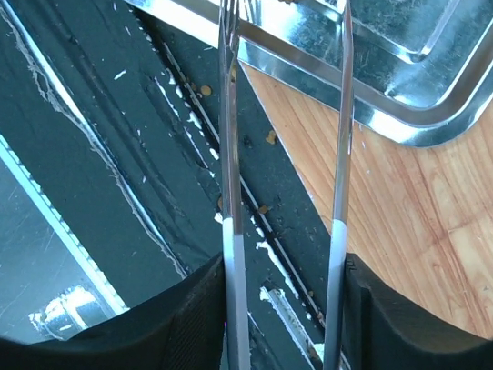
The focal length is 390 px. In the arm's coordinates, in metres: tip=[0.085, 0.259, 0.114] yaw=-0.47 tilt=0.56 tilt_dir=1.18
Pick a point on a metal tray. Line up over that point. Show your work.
Metal tray: pixel (439, 43)
Spot straight below the gripper: (304, 187)
Error right in the picture ≈ 0.075 m
Error up in the picture ≈ 0.087 m
Picture right, in the arm's axes = (cos(yaw), sin(yaw)) = (cos(-0.47), sin(-0.47)) = (0.892, -0.453)
Picture up, in the arm's axes = (-sin(yaw), cos(yaw)) = (0.453, 0.892)
Move = error right × picture right + error up × picture up = 0.075 × (0.892, -0.453) + 0.087 × (0.453, 0.892) = (0.106, 0.044) m
New position = tip + move = (0.085, 0.259) + (0.106, 0.044) = (0.191, 0.303) m
Distance to move = √(0.106² + 0.044²) = 0.115 m
Lined up already (within 0.02 m)? 0.115 ≥ 0.02, so no
